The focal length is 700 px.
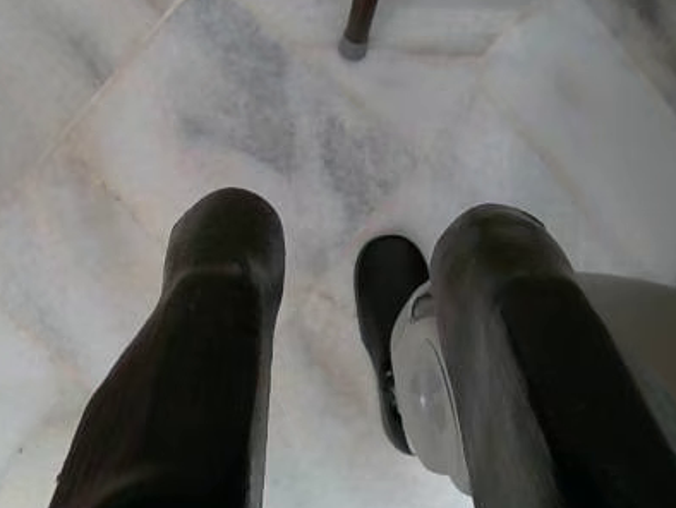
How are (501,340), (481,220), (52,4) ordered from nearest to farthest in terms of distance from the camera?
(501,340)
(481,220)
(52,4)

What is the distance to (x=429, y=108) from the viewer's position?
2.084ft

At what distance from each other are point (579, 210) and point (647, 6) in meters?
0.202

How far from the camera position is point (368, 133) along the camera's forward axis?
2.084ft

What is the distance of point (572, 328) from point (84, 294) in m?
0.630

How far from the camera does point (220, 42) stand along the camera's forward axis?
63.0 centimetres

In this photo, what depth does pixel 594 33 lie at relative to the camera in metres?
0.636

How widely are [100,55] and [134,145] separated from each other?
91 mm

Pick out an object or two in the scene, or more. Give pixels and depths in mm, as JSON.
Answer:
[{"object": "tiled floor", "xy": [191, 81], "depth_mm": 632}]

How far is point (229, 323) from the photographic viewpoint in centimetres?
6.9

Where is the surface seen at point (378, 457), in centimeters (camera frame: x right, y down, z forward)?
(3.6, 18.5, 64.9)

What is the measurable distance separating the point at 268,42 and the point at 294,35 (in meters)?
0.025

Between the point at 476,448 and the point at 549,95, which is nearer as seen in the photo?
the point at 476,448

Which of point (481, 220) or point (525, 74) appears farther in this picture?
point (525, 74)

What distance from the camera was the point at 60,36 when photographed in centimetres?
63.0

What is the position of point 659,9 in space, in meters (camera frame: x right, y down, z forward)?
(0.299, -0.228, 0.637)

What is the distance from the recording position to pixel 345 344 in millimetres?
644

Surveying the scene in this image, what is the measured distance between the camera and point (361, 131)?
63.5 cm
